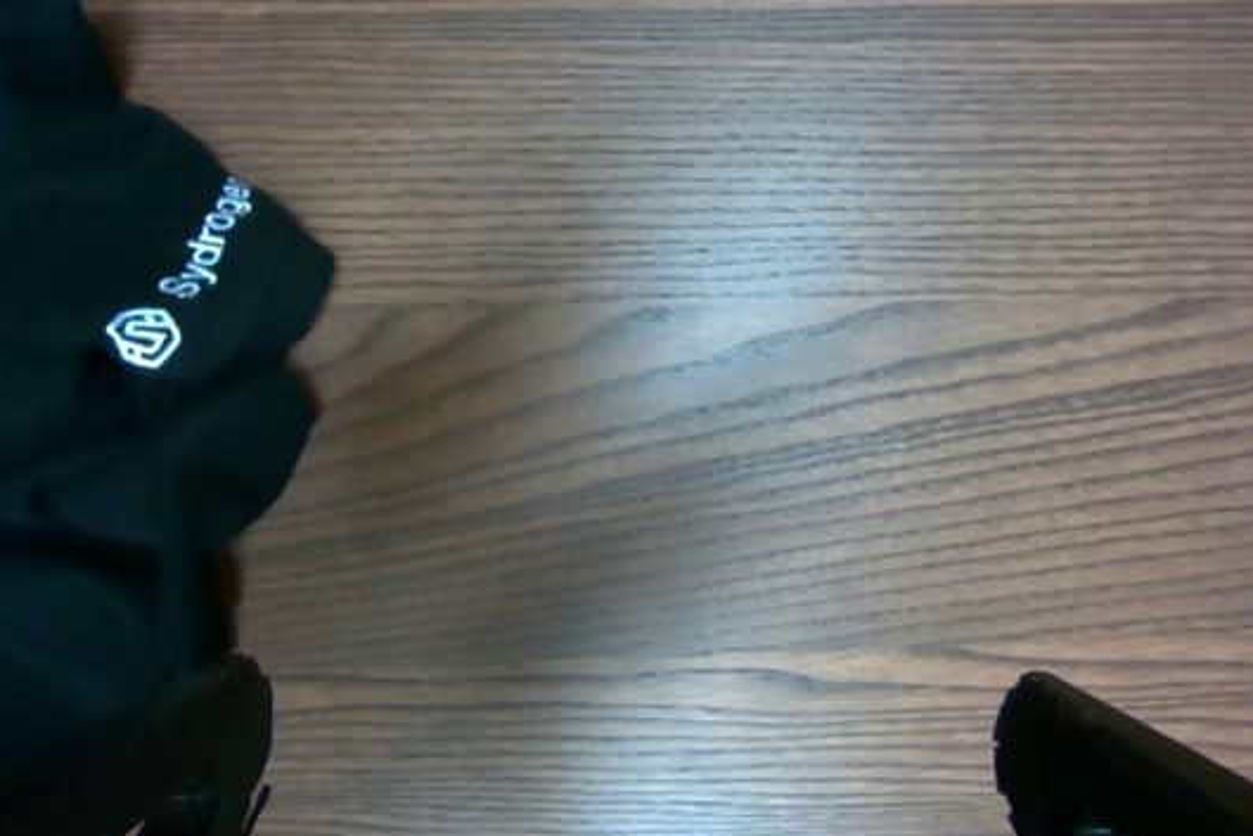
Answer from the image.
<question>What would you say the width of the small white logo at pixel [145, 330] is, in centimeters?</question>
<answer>I'd say 1.7cm.</answer>
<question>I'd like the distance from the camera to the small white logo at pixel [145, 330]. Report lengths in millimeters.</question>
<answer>I'd say 202mm.</answer>
